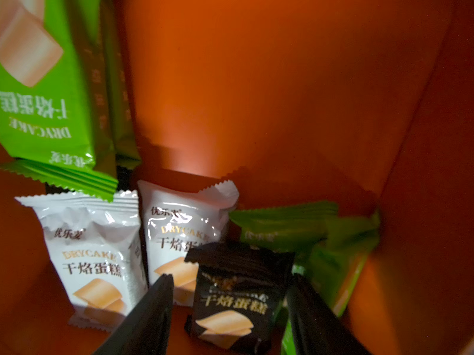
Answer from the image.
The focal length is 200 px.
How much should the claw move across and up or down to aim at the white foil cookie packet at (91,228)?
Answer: Left by 0.067 metres, up by 0.022 metres
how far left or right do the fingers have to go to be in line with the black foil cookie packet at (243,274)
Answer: Right by 0.007 metres
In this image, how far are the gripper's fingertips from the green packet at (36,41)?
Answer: 0.117 metres
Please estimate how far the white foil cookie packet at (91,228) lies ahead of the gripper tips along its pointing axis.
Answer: 0.012 metres
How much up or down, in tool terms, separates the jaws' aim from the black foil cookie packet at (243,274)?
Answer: Up by 0.012 metres
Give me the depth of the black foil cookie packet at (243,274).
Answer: 0.088 metres
